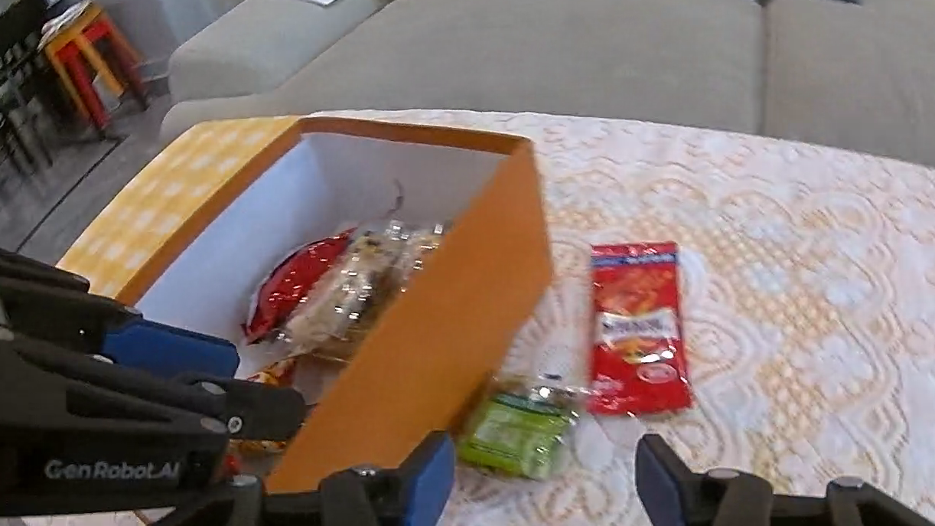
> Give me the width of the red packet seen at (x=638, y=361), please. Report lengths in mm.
58
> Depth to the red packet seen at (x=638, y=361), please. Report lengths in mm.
353
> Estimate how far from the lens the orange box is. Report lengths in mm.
301
